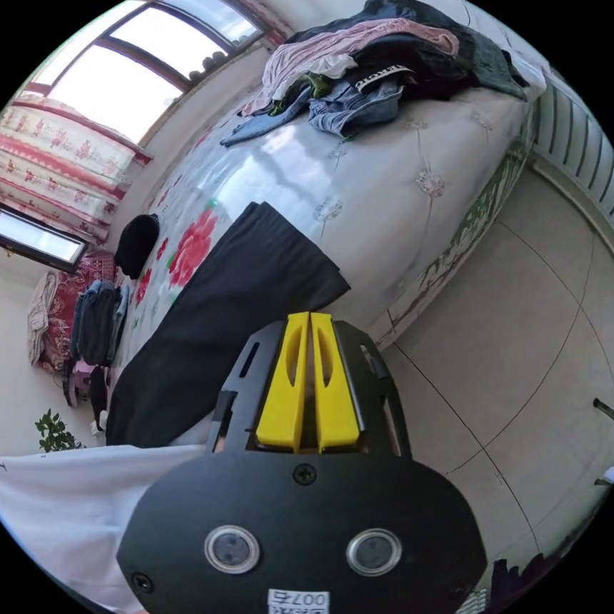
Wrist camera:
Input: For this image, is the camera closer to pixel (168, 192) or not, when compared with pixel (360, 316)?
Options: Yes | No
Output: No
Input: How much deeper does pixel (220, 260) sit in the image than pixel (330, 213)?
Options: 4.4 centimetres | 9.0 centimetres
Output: 9.0 centimetres
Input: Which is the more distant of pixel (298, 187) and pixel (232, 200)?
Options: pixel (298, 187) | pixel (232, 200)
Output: pixel (232, 200)
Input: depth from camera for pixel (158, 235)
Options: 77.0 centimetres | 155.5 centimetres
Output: 77.0 centimetres
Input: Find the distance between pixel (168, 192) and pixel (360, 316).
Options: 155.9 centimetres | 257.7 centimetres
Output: 155.9 centimetres
